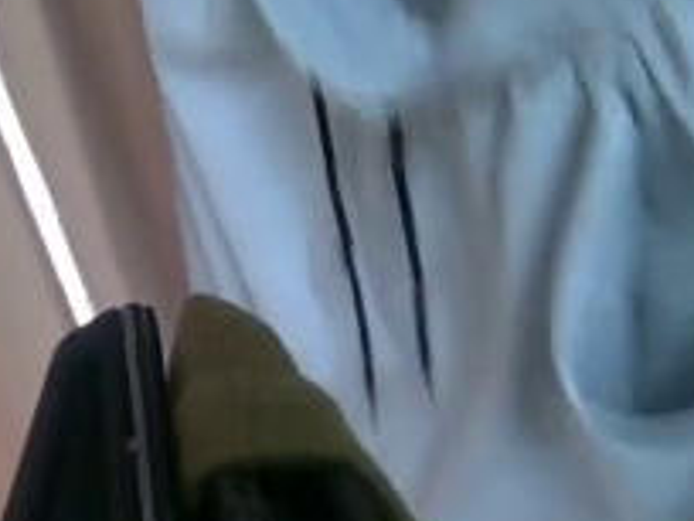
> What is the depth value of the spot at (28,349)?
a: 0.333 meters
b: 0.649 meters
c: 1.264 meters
b
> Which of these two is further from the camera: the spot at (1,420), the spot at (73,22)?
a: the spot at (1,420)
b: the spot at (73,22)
a
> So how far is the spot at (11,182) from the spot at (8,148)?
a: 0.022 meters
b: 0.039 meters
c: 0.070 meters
a
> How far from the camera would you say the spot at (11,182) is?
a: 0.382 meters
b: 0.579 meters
b
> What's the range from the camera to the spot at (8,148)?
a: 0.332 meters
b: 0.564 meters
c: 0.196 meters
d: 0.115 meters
b
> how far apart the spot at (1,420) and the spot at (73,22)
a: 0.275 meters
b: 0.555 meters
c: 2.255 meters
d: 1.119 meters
a
